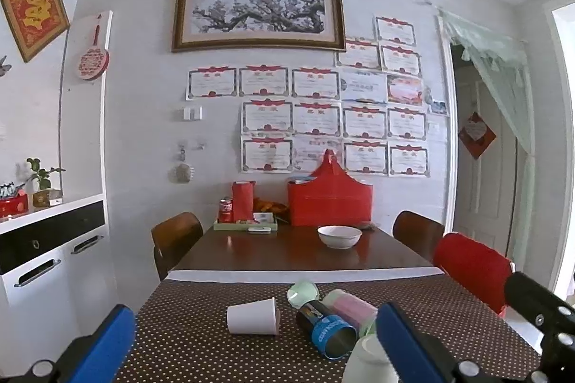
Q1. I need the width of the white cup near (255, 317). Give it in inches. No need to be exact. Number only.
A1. 2

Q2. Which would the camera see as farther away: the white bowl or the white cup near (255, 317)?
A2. white bowl

